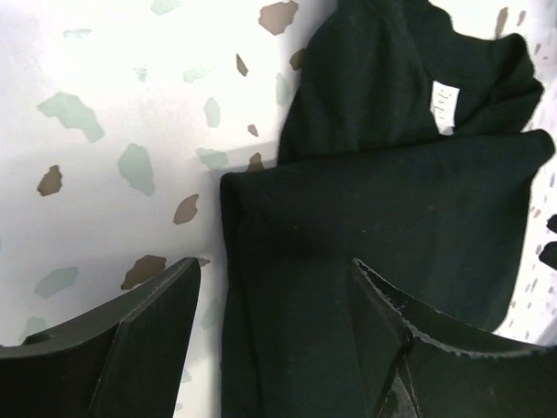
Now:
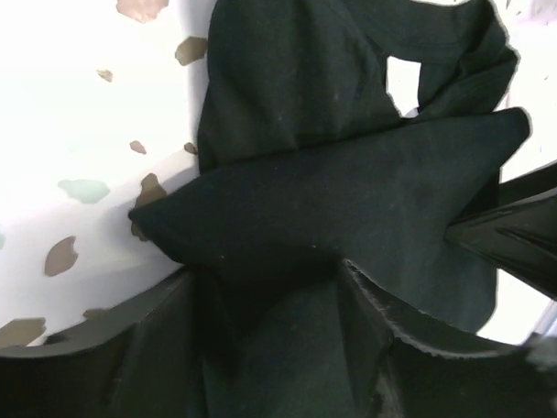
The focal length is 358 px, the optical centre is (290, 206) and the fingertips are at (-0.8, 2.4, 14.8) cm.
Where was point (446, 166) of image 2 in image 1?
[478, 179]
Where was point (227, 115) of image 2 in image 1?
[311, 120]
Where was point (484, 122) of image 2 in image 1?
[513, 140]
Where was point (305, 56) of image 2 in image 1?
[379, 79]
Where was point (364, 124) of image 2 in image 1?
[411, 136]
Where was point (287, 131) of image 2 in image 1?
[353, 137]
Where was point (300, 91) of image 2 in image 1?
[369, 106]
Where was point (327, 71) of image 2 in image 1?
[392, 92]
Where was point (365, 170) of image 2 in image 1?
[411, 175]
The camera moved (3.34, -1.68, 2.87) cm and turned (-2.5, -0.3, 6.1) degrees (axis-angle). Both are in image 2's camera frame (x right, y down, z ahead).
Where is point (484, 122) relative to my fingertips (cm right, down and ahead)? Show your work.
Same point in image 1: (513, 140)
Lens distortion: too large to triangulate
Depth ≈ 21.8 cm
Right of the camera = (x - centre x) · depth / focal length = (484 - 290) · 21.8 / 358 = 11.8 cm
Down from the camera = (y - centre y) · depth / focal length = (122 - 206) · 21.8 / 358 = -5.1 cm
From the fingertips = (right, down, depth) - fingertips = (11.8, -5.1, 21.8) - (-0.8, 2.4, 14.8) = (12.6, -7.5, 7.0) cm
Between the fingers? no
